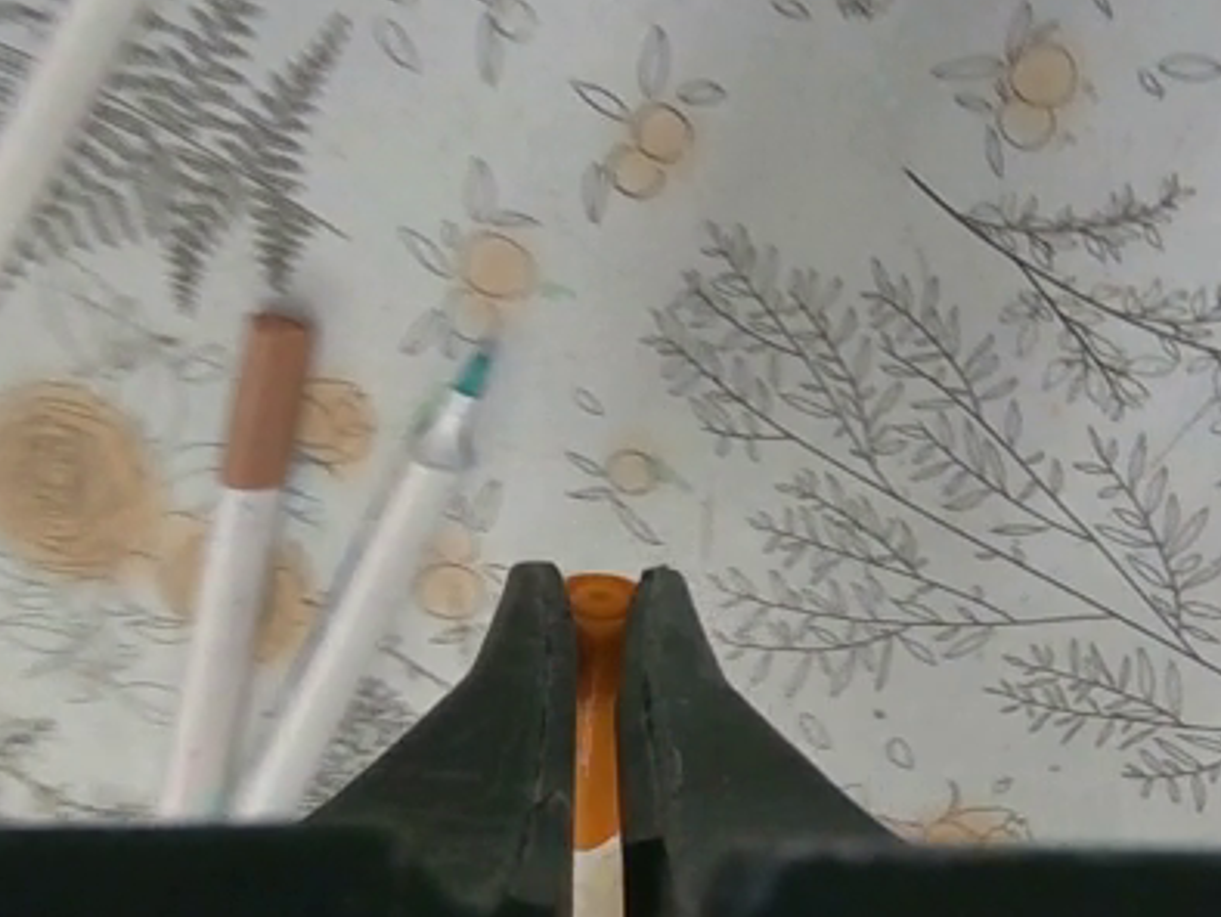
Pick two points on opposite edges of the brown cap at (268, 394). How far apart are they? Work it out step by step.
True size ≈ 3.3 cm
Edges: (248, 492), (285, 313)
Size in the image = sqrt((285 - 248)^2 + (492 - 313)^2) = 183 px
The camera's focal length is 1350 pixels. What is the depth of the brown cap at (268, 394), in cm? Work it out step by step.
Depth = focal length * true size / size in the image = 1350 * 3.3 / 183 = 24.3 cm
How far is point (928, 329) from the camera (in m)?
0.222
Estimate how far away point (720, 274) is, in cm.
22.7
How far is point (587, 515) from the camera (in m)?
0.241
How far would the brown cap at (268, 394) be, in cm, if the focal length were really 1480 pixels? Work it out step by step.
Depth = focal length * true size / size in the image = 1480 * 3.3 / 183 = 26.7 cm
